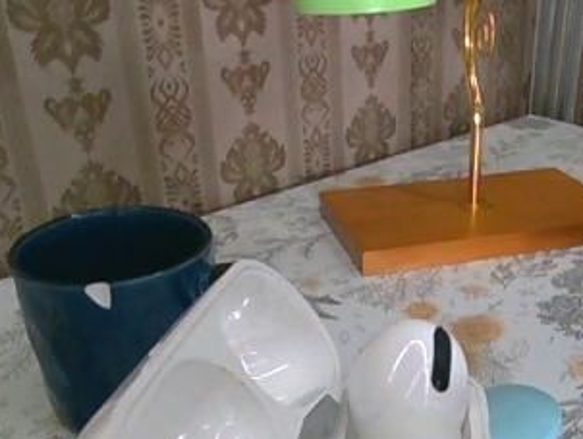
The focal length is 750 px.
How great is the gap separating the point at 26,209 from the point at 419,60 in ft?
1.330

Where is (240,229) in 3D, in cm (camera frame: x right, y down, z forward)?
(-3.8, 0.8, 59.2)

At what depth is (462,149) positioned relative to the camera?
0.759 metres

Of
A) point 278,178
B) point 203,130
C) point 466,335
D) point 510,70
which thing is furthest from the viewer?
point 510,70

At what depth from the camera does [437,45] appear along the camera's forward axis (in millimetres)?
771

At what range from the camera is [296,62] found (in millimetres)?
663

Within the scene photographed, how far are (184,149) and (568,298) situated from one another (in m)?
0.316

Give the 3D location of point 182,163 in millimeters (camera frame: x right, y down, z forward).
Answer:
(-84, -42, 616)

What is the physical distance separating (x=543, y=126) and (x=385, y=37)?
227 millimetres

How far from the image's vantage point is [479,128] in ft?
1.799

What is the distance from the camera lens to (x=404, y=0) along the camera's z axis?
16.38 inches

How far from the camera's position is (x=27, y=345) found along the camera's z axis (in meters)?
0.444

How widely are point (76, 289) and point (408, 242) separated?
0.840 feet

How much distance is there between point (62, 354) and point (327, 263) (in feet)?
0.746

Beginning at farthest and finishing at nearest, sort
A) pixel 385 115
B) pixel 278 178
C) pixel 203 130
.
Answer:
pixel 385 115 → pixel 278 178 → pixel 203 130

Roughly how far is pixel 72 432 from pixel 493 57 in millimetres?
637

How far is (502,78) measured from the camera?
85.2 centimetres

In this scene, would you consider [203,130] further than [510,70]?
No

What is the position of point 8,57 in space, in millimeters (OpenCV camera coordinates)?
(-177, -101, 515)

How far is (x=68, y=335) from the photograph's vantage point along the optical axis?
0.329 meters

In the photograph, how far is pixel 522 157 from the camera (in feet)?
2.380

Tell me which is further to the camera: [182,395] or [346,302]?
[346,302]

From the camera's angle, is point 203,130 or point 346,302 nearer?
point 346,302
